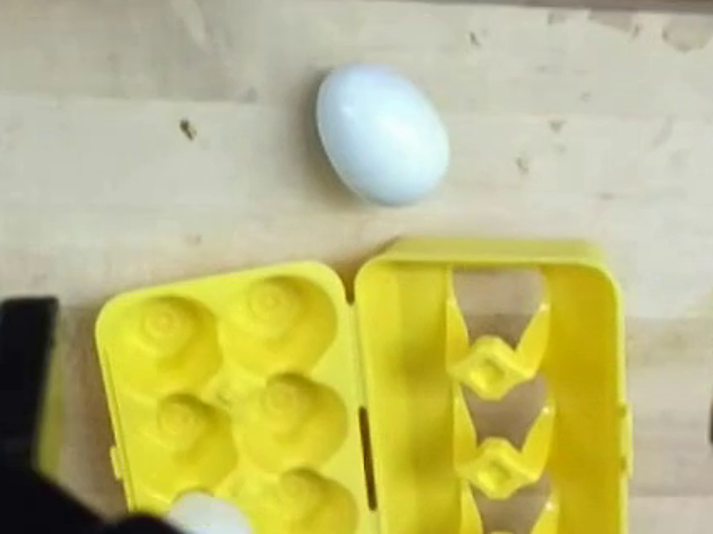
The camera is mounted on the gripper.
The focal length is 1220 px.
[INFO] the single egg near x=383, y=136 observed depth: 481 mm
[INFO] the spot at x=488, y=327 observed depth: 547 mm
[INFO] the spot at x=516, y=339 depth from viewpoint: 549 mm
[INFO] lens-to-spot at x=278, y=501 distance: 556 mm
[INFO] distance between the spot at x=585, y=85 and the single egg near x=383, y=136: 101 mm
